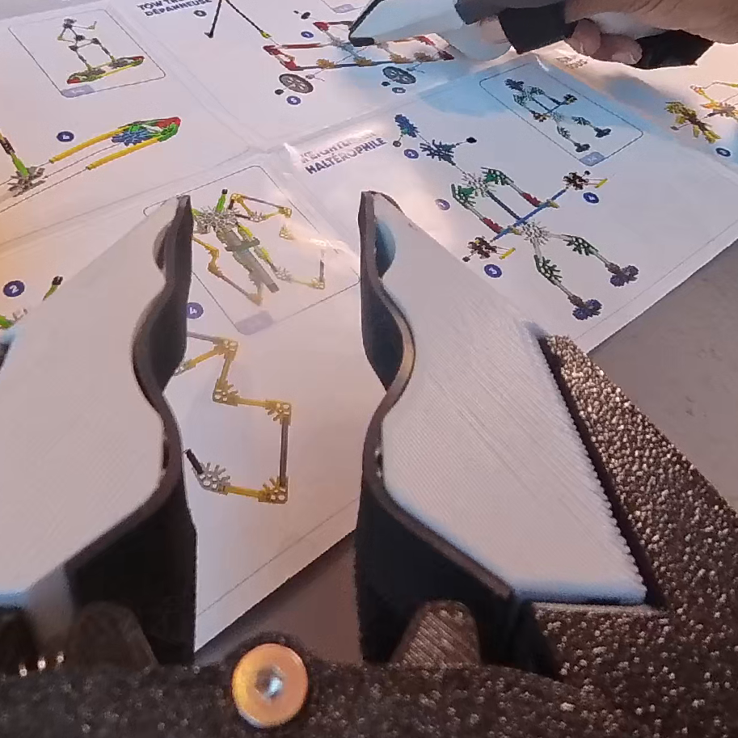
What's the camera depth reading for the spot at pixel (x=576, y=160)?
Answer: About 31.3 cm
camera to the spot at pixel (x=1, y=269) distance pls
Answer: About 20.7 cm
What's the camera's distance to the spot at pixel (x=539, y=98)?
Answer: About 33.7 cm
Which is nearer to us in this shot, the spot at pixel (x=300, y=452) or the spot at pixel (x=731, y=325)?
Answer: The spot at pixel (x=300, y=452)
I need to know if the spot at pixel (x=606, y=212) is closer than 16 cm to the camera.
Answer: No
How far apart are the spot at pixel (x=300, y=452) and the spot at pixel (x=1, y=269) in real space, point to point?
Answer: About 12.0 cm
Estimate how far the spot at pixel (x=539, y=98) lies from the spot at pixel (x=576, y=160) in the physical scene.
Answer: About 4.9 cm
